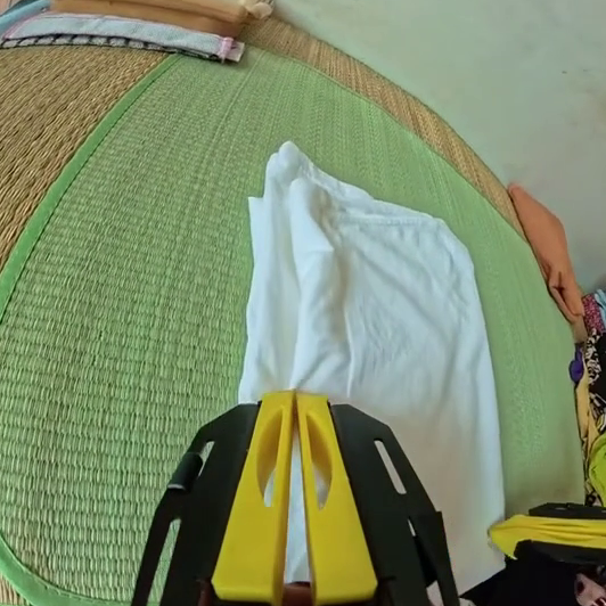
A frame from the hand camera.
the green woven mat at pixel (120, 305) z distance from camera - 18 cm
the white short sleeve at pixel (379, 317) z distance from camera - 27 cm
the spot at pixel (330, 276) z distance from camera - 25 cm
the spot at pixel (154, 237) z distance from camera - 21 cm
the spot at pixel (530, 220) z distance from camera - 87 cm
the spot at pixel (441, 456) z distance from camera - 24 cm
